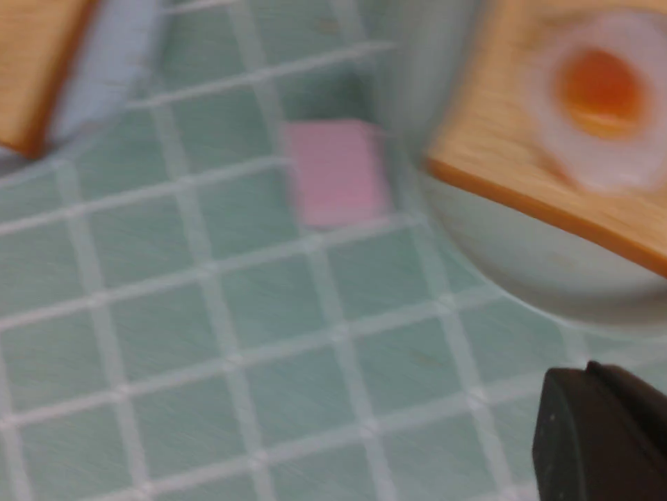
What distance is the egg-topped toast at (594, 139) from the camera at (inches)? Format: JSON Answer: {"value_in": 9.6}
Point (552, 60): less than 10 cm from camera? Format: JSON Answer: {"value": false}
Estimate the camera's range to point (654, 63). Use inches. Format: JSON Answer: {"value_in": 9.7}
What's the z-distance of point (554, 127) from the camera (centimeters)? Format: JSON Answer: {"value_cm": 24.3}
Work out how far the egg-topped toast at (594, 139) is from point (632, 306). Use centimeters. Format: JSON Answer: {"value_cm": 7.8}
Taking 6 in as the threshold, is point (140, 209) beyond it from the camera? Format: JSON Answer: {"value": true}
